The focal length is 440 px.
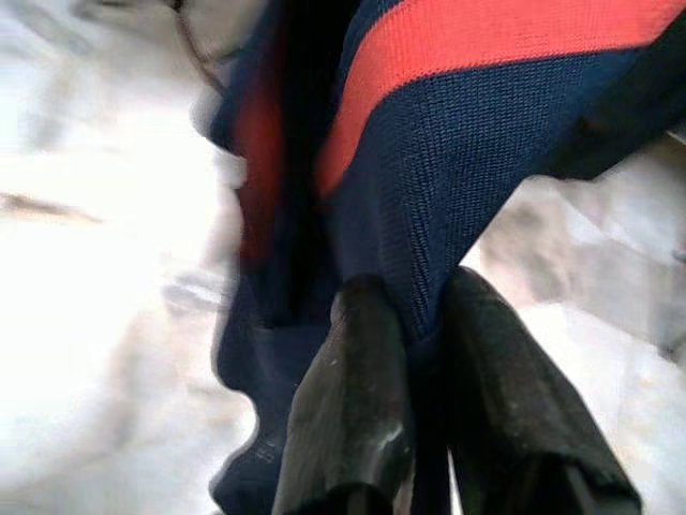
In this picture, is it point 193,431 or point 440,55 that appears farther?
point 193,431

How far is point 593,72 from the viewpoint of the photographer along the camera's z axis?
0.246 feet

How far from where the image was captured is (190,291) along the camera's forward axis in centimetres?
85.9

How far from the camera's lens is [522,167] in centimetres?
7.7

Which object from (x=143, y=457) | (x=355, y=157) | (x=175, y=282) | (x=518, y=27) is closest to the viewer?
(x=518, y=27)

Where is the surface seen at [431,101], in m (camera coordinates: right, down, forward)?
(0.014, -0.026, 0.073)

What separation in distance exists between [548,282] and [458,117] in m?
1.150

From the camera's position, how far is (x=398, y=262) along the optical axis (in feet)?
0.251

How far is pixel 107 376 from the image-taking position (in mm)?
755

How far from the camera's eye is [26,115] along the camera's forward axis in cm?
92.3

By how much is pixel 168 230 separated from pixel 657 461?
115.5 cm

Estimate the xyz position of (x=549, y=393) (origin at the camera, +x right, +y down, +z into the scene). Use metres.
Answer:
(0.028, 0.019, 0.059)

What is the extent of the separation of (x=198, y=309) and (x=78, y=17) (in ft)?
2.764

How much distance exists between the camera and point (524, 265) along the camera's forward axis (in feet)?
3.639

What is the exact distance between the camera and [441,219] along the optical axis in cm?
7.5

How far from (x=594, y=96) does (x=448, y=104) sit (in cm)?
2.8

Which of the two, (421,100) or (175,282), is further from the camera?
(175,282)

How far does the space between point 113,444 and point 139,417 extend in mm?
54

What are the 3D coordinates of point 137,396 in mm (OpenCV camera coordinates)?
(-366, 252, 752)

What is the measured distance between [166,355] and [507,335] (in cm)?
83.1

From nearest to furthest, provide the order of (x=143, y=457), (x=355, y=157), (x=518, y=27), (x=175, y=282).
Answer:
1. (x=518, y=27)
2. (x=355, y=157)
3. (x=143, y=457)
4. (x=175, y=282)

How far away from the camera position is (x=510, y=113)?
73 mm
